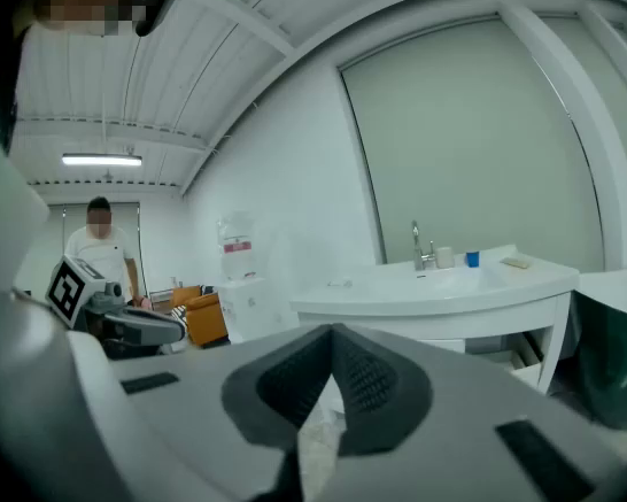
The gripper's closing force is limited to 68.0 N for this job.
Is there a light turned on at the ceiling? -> Yes, it is on.
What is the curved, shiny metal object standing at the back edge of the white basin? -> A faucet.
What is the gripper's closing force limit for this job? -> 68.0 N
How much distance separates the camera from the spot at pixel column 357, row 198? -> 102.5 centimeters
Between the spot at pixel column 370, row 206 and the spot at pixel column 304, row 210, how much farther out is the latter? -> 25.7 centimeters
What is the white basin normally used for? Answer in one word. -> Washing
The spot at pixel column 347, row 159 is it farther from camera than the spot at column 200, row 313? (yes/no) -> no
